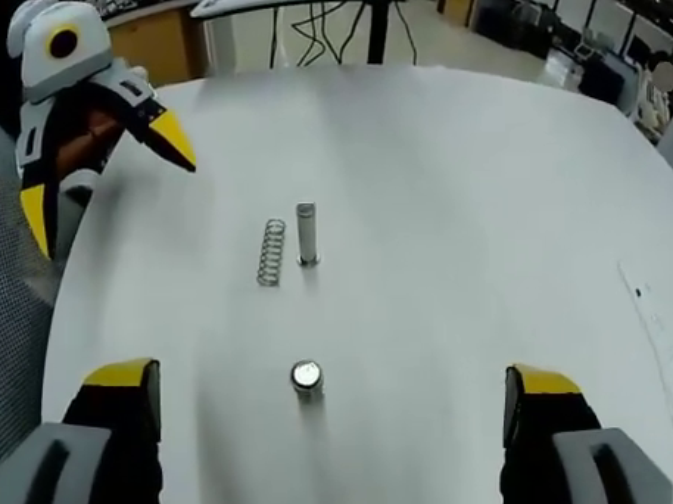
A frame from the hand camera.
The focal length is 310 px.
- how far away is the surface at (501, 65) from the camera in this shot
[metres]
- Its depth is about 2.699 m.
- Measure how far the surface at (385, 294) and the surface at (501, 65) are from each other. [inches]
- The distance is about 147.1 in.
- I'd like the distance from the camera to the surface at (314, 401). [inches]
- Somewhere near 6.9 in.
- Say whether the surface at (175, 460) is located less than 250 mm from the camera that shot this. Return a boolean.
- True
